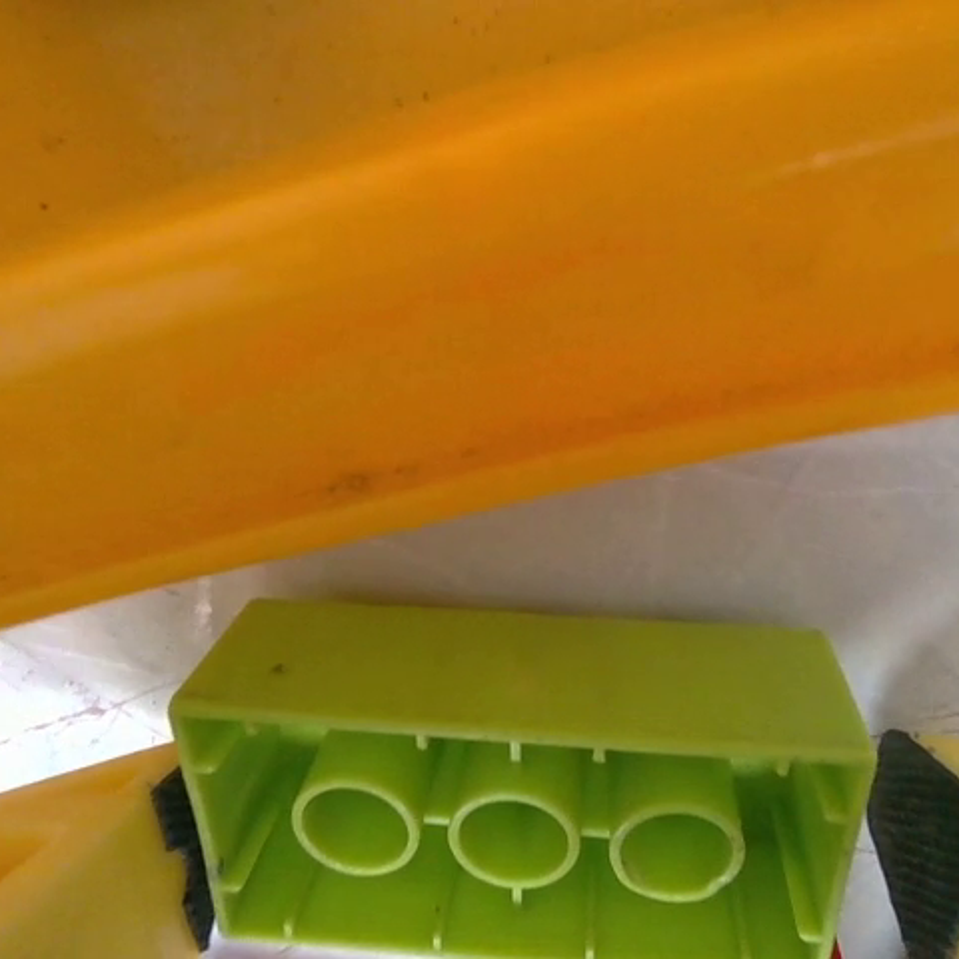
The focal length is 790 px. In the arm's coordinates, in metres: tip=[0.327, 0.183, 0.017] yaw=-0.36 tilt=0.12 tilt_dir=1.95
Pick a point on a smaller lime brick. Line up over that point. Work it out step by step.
Smaller lime brick: at (418, 780)
Spot straight below the gripper: (552, 778)
Error right in the image: about -0.011 m
Error up in the image: about 0.011 m
Image right, in the arm's axes = (cos(yaw), sin(yaw)) = (cos(-0.36), sin(-0.36)) = (0.936, -0.352)
Image up, in the arm's axes = (-sin(yaw), cos(yaw)) = (0.352, 0.936)
Move = error right * image right + error up * image up = -0.011 * (0.936, -0.352) + 0.011 * (0.352, 0.936) = (-0.006, 0.014) m
Target = tip + move = (0.327, 0.183) + (-0.006, 0.014) = (0.321, 0.197) m
Length of the move = sqrt((-0.006)^2 + 0.014^2) = 0.015 m
Lined up already (within 0.02 m)? 0.015 < 0.02, so yes
